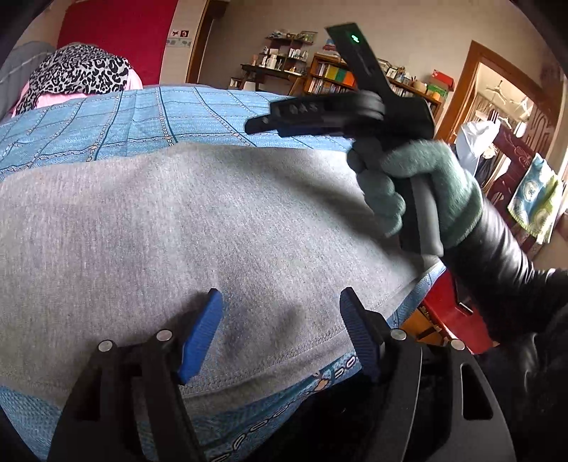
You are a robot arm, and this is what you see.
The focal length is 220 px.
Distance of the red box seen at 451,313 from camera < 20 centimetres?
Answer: no
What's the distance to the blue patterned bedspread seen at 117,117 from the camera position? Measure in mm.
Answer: 325 millimetres
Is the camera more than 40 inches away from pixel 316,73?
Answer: yes
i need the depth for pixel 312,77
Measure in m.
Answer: 2.233 metres
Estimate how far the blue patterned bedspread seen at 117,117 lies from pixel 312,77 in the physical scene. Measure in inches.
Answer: 106.0 inches
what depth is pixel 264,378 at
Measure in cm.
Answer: 9.8 centimetres
